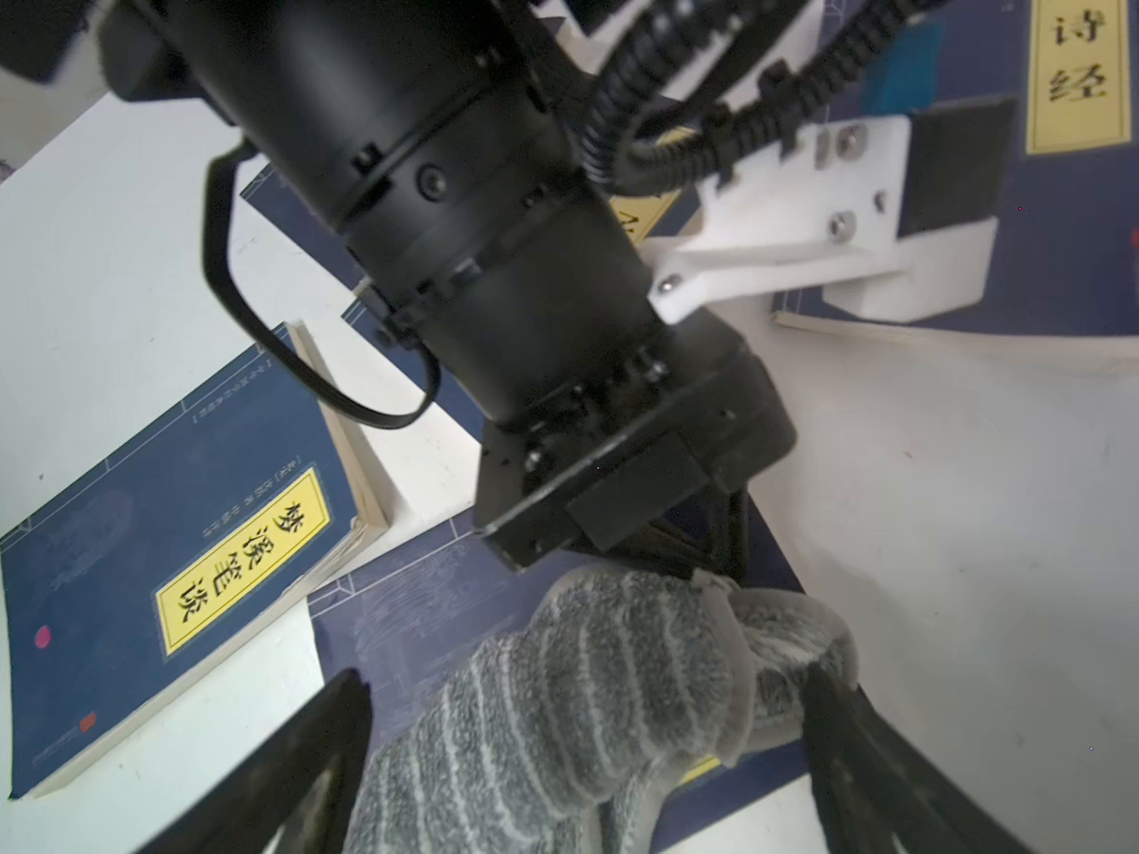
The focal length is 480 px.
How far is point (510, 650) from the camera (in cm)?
12.8
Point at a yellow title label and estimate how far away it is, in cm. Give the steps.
Location: (268, 538)
Endpoints: (161, 625), (322, 495)
Apparent span = sqrt((322 - 161)**2 + (625 - 495)**2) = 207 px
Physical span ~ 9.5 cm
Depth = focal length * physical span / apparent span = 480 * 9.5 / 207 = 22.0 cm
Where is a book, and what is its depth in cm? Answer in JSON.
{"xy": [202, 529], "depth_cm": 23.7}
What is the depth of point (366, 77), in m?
0.094
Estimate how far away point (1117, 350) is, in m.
0.184
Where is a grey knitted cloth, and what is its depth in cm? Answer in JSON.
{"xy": [648, 674], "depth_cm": 11.5}
